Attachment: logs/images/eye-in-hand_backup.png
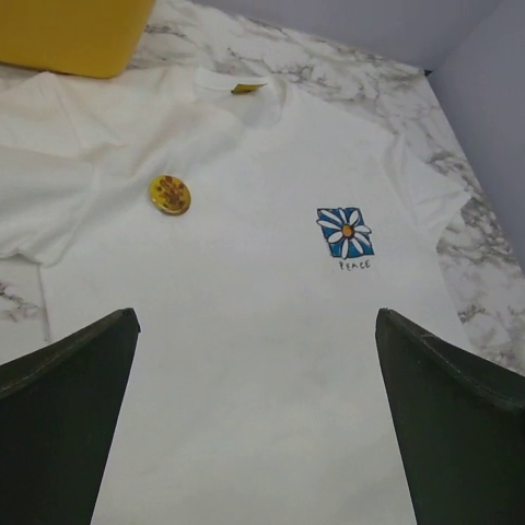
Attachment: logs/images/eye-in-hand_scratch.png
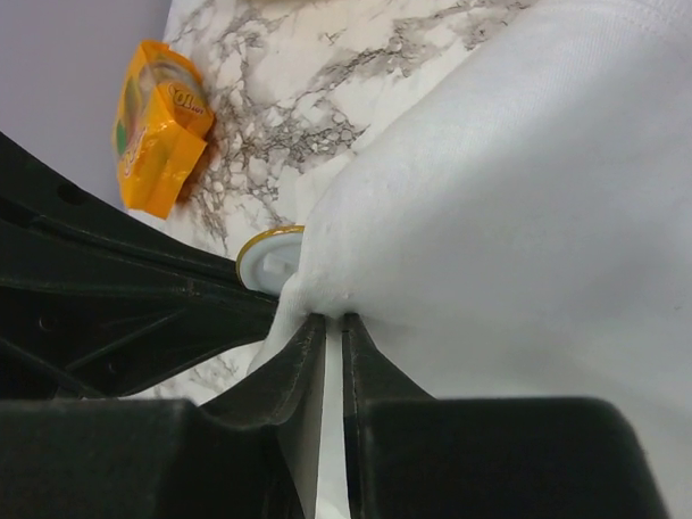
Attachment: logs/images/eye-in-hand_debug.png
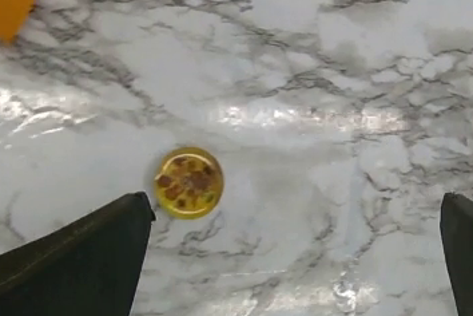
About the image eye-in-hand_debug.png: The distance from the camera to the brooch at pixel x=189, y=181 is 0.32 m.
